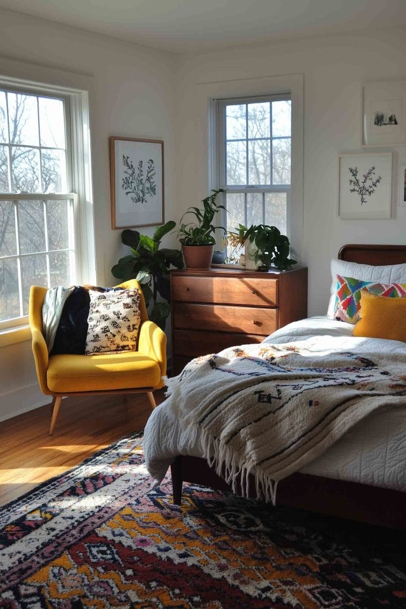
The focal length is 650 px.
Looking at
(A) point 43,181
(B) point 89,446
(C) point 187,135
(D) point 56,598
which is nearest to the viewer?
(D) point 56,598

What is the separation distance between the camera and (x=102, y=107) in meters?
4.73

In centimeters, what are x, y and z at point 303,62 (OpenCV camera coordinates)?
(75, -181, 488)

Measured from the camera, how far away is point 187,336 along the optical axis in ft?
16.4

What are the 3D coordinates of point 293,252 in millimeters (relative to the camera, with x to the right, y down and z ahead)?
(714, -408, 5113)

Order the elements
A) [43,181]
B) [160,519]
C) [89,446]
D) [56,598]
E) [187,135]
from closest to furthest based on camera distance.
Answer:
[56,598] < [160,519] < [89,446] < [43,181] < [187,135]

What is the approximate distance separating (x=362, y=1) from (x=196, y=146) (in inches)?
72.8

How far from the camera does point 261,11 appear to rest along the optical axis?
4.13 m

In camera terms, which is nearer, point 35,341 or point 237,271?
point 35,341

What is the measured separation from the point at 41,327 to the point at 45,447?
2.63 feet

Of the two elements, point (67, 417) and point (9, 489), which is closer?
point (9, 489)

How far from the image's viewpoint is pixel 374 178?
4.75 meters

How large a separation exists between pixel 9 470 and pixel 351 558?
1829 mm

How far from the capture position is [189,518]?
114 inches

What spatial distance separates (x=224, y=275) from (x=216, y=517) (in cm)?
224

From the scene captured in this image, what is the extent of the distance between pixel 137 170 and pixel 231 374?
8.55 feet

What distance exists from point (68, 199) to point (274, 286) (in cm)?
160

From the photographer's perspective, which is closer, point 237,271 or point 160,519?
point 160,519

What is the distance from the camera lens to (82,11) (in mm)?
4066

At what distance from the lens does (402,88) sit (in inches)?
180

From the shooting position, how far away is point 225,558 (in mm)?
2564

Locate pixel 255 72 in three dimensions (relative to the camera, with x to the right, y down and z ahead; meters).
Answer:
(0.41, -1.80, 5.06)

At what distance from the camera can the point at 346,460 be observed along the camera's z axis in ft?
8.18
